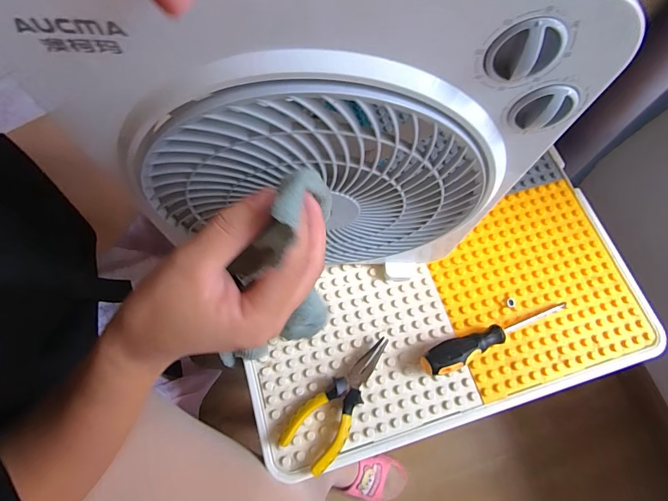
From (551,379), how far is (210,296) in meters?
0.429

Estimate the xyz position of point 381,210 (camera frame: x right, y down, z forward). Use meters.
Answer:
(0.040, -0.034, 0.309)

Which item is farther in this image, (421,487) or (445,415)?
(421,487)

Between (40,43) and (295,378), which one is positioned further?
(295,378)

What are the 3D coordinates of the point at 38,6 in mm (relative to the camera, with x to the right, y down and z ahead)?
(-126, -104, 156)

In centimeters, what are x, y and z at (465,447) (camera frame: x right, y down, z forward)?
(29.0, 43.4, 80.5)

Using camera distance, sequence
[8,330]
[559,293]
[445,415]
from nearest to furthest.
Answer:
1. [8,330]
2. [445,415]
3. [559,293]

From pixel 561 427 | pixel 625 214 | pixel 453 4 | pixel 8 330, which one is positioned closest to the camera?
pixel 453 4

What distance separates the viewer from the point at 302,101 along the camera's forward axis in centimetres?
19.2

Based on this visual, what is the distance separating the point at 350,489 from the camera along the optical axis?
2.311 feet

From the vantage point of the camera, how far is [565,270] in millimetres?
483

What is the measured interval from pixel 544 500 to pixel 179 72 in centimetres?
96.6

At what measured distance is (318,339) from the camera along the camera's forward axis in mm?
445

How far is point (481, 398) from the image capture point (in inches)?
16.65

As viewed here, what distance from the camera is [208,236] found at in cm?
17.0

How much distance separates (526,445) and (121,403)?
880 millimetres

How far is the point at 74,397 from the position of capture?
20.3 cm

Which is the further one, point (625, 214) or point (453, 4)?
point (625, 214)

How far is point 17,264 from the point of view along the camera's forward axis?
0.367 m

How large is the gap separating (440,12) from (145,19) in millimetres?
130

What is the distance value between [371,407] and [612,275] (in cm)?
36.2

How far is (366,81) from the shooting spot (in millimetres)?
186
